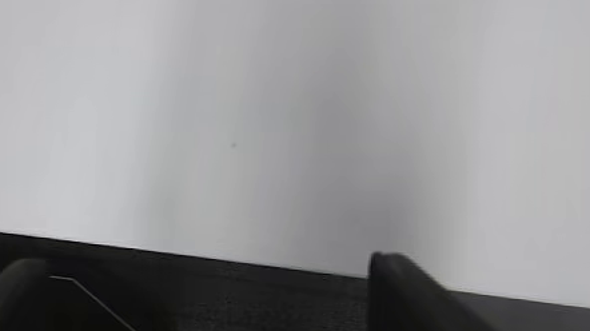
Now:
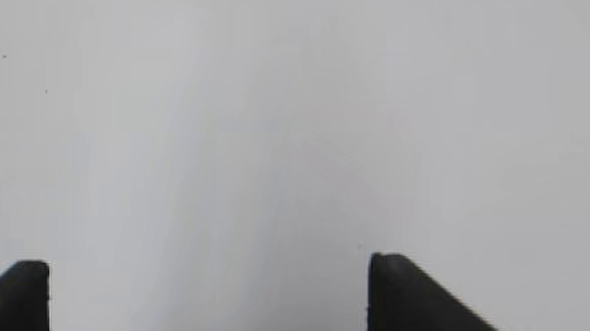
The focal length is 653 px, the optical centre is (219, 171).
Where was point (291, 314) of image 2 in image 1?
[329, 174]
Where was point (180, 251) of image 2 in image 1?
[200, 93]
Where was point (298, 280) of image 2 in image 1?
[341, 135]
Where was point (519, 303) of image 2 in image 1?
out of view
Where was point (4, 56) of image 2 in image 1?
out of view
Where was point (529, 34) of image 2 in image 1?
out of view
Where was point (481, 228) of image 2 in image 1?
[579, 76]
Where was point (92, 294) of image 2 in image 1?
[94, 141]
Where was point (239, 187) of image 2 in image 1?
[277, 11]
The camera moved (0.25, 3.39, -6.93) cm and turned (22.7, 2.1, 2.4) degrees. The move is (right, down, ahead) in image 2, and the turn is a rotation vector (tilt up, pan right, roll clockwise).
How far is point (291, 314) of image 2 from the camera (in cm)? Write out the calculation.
In image 1: (329, 174)
Lens distortion: small
Without the rotation = (329, 174) rotated by (-22.7, -2.1, -2.4) degrees = (318, 442)
Parallax in y = 442 - 314 = 128 px
Pixels from centre = 442 - 171 = 271 px
Depth = (focal length · move down - pixels from centre · move ahead) / parallax = (653 · 3.39 - 271 · (-6.93)) / 128 = (2213.67 - (-1878.03)) / 128 = 4091.7 / 128 = 32.0 cm
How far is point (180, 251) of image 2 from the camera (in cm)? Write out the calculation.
In image 1: (200, 93)
Lens distortion: small
Without the rotation = (200, 93) rotated by (-22.7, -2.1, -2.4) degrees = (177, 358)
Parallax in y = 358 - 251 = 107 px
Pixels from centre = 358 - 171 = 187 px
Depth = (focal length · move down - pixels from centre · move ahead) / parallax = (653 · 3.39 - 187 · (-6.93)) / 107 = (2213.67 - (-1295.91)) / 107 = 3509.58 / 107 = 32.8 cm
